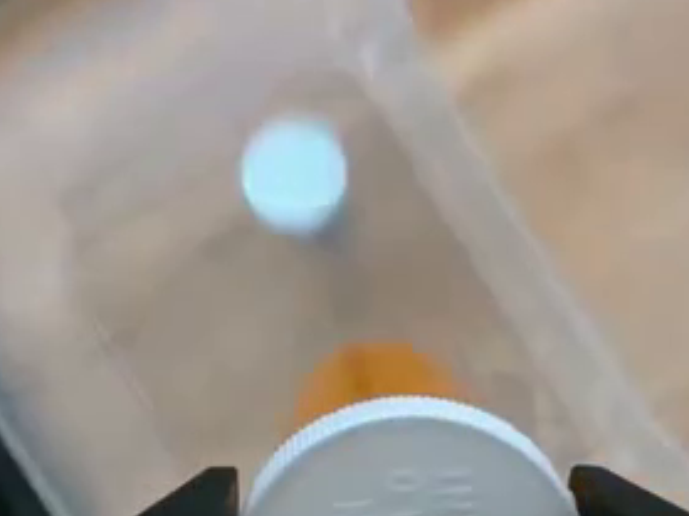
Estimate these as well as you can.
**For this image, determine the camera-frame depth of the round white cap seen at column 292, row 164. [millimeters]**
204 millimeters.

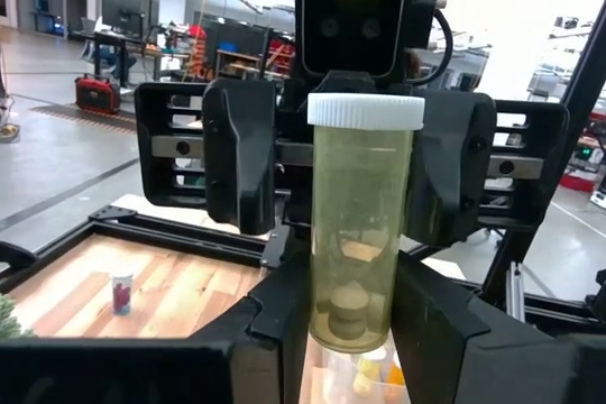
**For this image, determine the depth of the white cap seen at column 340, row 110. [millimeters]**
77 millimeters.

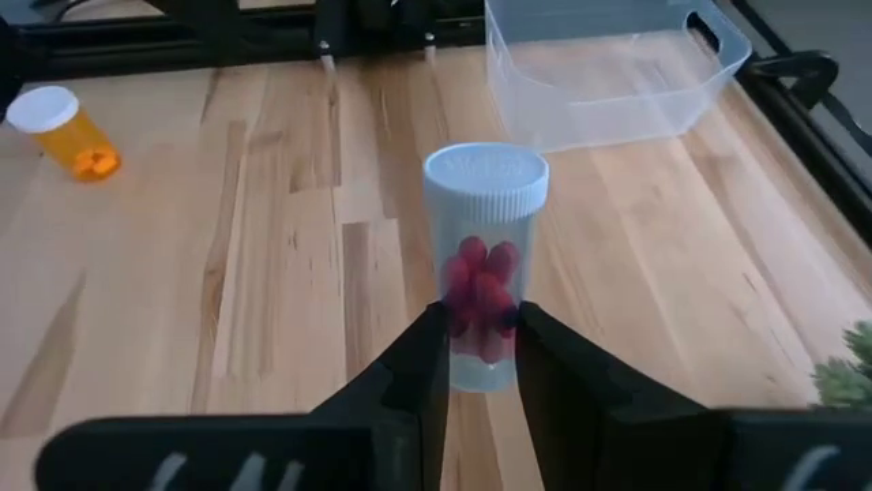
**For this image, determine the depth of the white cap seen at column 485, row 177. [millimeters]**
82 millimeters.

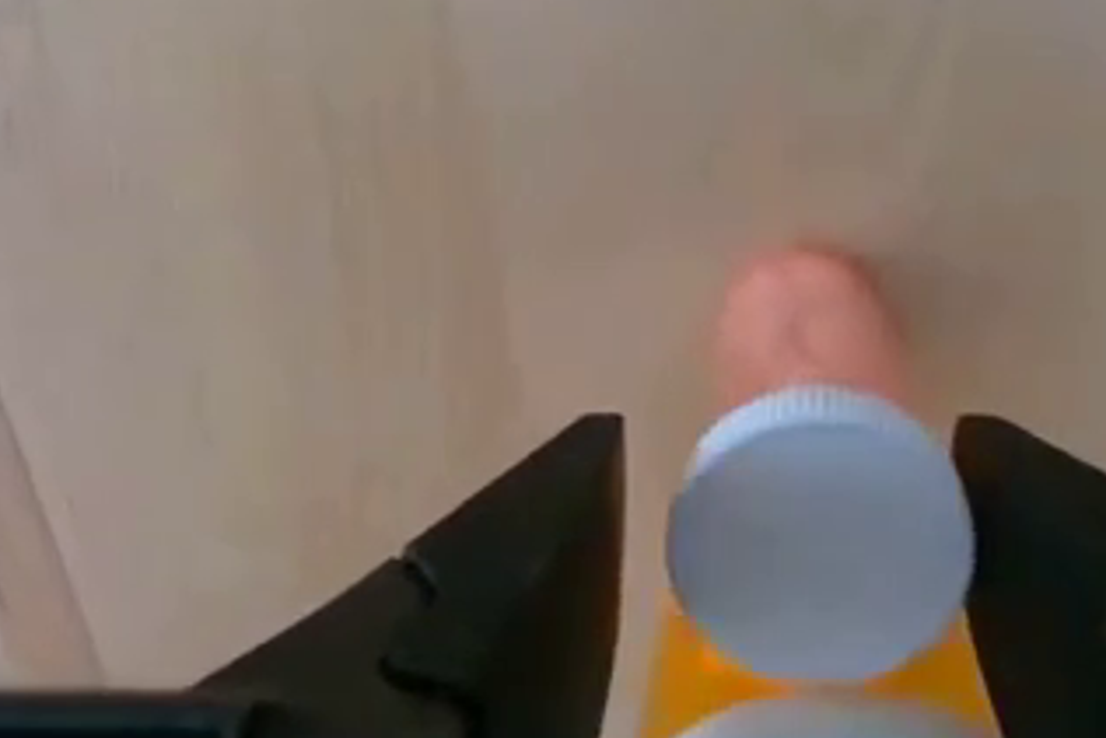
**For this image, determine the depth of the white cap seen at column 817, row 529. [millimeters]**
97 millimeters.

